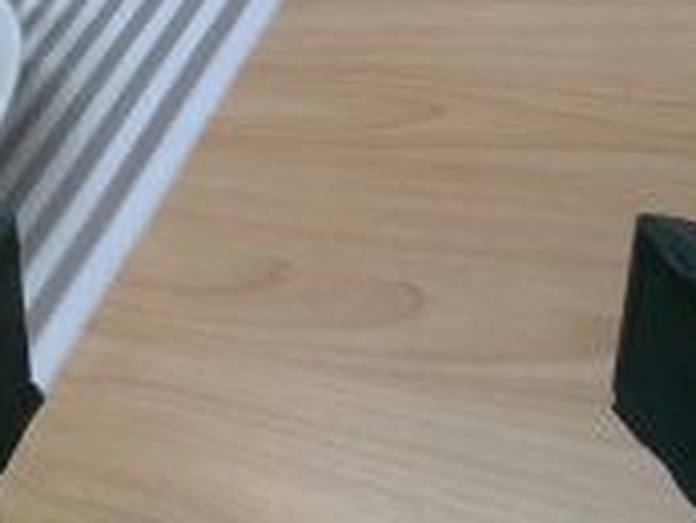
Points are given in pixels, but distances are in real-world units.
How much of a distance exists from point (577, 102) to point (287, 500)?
0.422 ft

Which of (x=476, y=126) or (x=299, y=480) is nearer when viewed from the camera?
(x=299, y=480)

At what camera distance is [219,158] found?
27.6 cm

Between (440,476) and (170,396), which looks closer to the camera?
(440,476)

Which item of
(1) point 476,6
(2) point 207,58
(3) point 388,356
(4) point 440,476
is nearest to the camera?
(4) point 440,476

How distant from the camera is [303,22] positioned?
12.00 inches

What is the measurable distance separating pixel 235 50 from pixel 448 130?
99 millimetres

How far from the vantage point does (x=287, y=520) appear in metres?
0.196

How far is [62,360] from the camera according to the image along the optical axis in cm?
24.8

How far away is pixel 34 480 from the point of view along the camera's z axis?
0.740 ft

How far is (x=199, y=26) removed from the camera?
0.327m

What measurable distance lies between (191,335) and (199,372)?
0.012 meters

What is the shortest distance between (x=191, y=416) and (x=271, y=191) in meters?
0.074

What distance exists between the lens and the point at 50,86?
338 mm

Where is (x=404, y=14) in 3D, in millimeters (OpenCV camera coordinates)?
(18, -82, 288)

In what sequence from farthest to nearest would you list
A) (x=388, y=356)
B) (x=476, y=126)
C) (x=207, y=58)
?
(x=207, y=58) → (x=476, y=126) → (x=388, y=356)

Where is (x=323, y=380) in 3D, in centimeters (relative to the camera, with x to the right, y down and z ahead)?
(-0.6, 2.9, 21.4)

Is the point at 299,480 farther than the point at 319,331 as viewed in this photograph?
No

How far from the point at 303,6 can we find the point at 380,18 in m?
0.035

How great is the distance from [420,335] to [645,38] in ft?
0.348

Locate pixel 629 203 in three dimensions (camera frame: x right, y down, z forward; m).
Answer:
(0.066, -0.014, 0.216)

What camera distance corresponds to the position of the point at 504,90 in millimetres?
252

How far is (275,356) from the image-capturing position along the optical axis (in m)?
0.224
